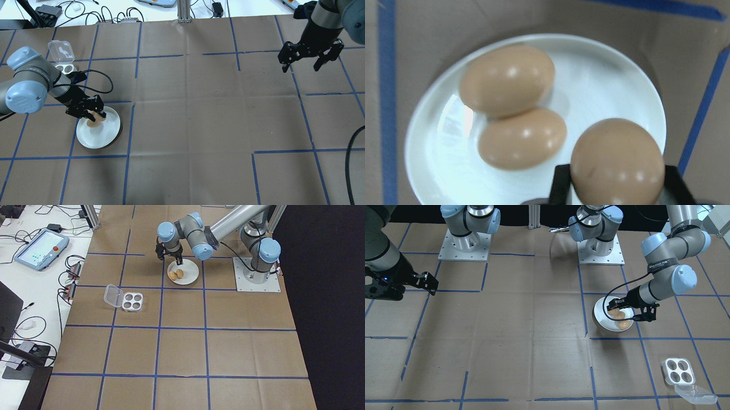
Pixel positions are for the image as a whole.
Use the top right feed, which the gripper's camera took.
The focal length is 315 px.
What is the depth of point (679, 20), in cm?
23.2
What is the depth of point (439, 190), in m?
0.233
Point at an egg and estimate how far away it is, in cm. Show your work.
Pixel: (617, 170)
Endpoints: (578, 197), (656, 143)
Size in pixels = sqrt((656 - 578)^2 + (197 - 143)^2) = 95 px
Physical size ≈ 3.8 cm
Depth = focal length * physical size / size in pixels = 315 * 3.8 / 95 = 12.6 cm
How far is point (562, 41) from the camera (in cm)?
20.8
